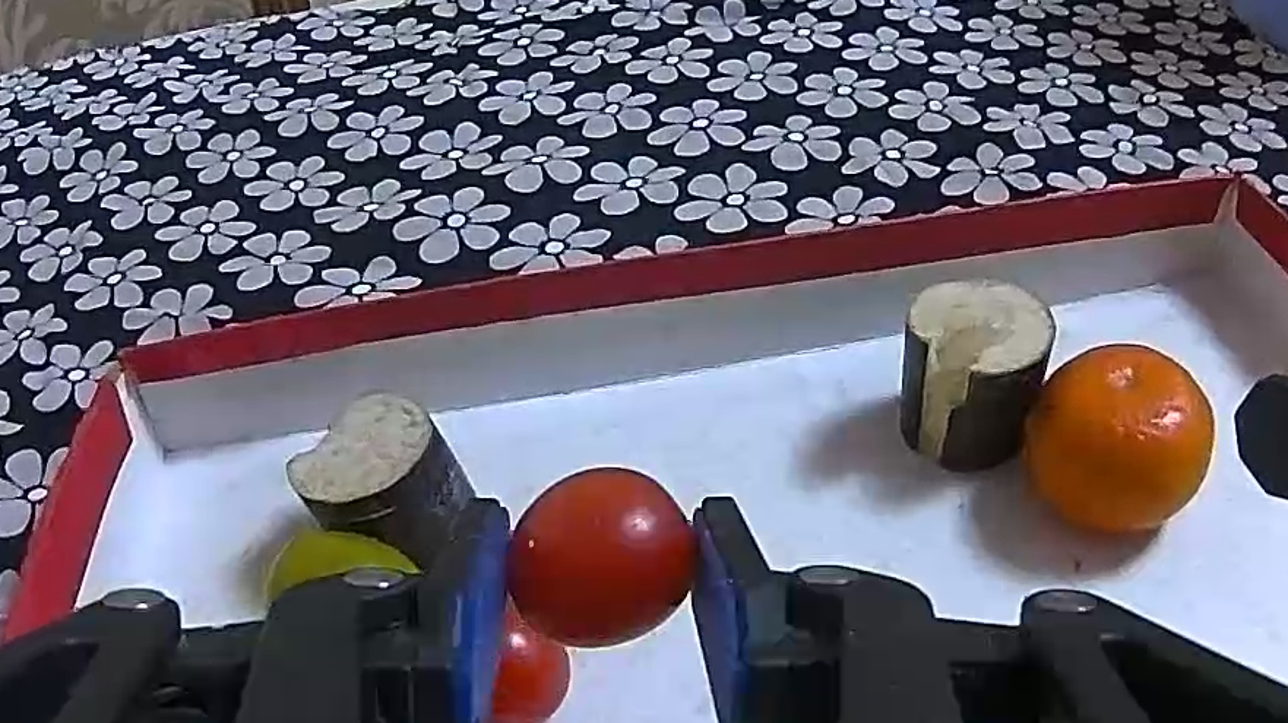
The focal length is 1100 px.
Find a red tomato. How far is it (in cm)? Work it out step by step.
Position in the image: (605, 541)
Opposite edges: (535, 623), (667, 492)
Size in pixels = sqrt((667 - 535)**2 + (623 - 492)**2) = 186 px
True size ~ 2.5 cm
Distance from the camera = focal length * true size / size in pixels = 1100 * 2.5 / 186 = 14.8 cm
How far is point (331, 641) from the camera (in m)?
0.088
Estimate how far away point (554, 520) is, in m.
0.145
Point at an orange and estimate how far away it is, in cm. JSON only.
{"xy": [1117, 435], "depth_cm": 21.2}
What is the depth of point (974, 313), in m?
0.241
